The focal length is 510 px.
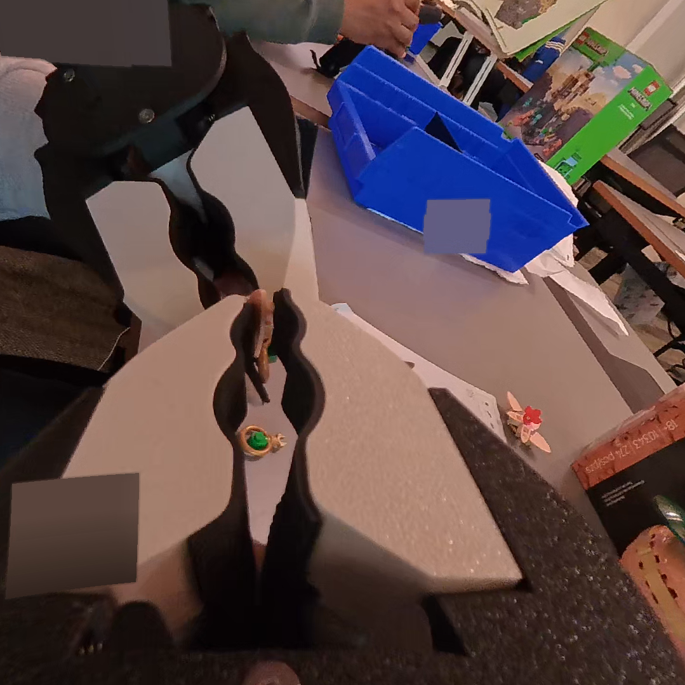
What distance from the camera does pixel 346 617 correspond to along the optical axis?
7.4cm

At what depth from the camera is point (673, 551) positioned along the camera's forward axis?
12.48 inches

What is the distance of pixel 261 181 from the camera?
0.160m

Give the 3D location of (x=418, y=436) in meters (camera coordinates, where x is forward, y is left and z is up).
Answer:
(0.086, -0.011, -0.015)

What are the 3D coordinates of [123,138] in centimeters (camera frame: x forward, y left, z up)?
(16.6, 7.7, 7.1)

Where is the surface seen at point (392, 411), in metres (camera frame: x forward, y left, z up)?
(0.091, -0.007, -0.012)

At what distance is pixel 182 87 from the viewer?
0.168 metres

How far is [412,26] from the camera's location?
760 millimetres

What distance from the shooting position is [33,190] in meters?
0.264

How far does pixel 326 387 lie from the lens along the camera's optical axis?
0.095 meters

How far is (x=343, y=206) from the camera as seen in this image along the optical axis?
55.8cm

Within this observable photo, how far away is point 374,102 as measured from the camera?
2.238ft
